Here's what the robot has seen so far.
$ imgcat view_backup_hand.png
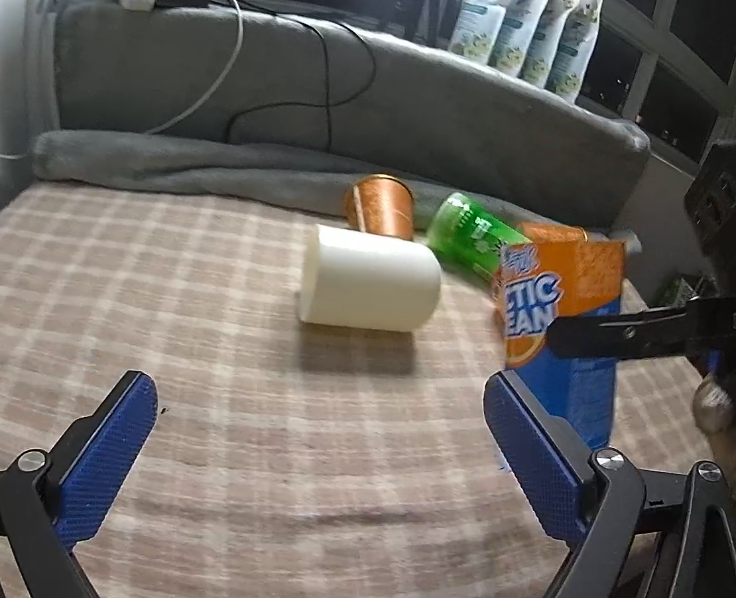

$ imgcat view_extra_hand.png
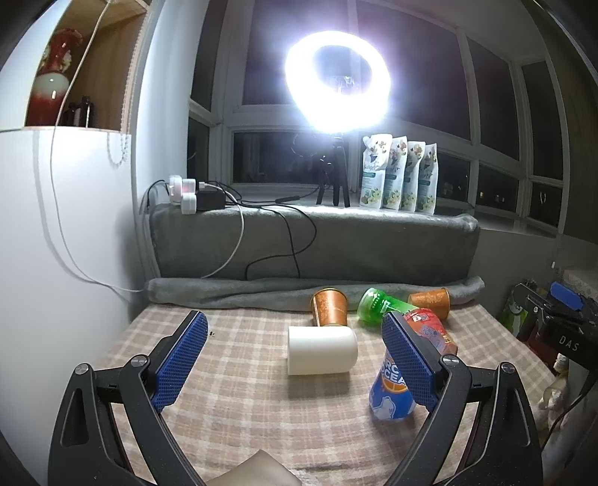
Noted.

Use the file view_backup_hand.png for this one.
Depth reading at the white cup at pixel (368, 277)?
281 millimeters
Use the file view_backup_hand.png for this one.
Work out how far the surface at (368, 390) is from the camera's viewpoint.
280 millimeters
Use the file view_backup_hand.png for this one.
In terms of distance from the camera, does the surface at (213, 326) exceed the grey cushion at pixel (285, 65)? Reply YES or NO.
NO
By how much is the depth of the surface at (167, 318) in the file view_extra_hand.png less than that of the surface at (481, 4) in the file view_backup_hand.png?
100 millimeters
